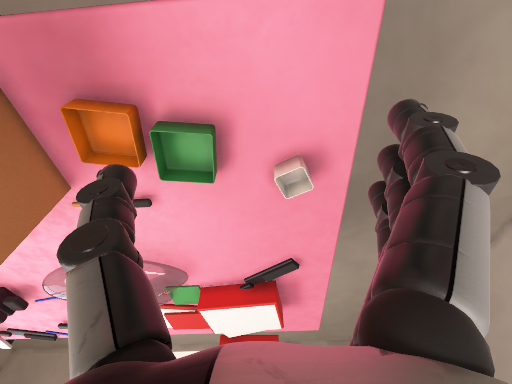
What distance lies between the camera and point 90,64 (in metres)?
0.472

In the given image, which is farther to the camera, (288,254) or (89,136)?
(288,254)

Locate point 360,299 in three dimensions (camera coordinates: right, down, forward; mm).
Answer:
(1078, 1109, 2555)

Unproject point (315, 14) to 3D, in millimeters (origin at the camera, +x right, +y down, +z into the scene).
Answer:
(101, -302, 422)

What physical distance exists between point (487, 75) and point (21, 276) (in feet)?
7.188

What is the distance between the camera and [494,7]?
1016 mm

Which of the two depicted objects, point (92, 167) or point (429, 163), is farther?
point (92, 167)

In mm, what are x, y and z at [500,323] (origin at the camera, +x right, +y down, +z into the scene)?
(1905, 1024, 1930)

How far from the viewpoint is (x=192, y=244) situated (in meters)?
0.815

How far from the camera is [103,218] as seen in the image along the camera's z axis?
97mm

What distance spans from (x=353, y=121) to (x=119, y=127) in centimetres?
51.7

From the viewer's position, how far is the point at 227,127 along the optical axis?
553 millimetres

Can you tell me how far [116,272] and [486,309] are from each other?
88 mm

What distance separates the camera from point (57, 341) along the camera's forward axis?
3.291 metres

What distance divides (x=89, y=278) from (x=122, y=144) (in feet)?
1.918

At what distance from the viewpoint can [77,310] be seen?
6.7cm

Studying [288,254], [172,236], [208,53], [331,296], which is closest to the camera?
[208,53]

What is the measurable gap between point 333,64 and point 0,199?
700 millimetres

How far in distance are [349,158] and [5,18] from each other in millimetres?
717

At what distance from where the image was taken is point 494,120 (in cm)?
132.4

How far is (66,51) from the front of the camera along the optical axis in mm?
458

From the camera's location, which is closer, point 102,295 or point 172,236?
point 102,295

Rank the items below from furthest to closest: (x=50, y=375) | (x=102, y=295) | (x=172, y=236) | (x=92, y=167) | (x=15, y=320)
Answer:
(x=50, y=375)
(x=15, y=320)
(x=172, y=236)
(x=92, y=167)
(x=102, y=295)
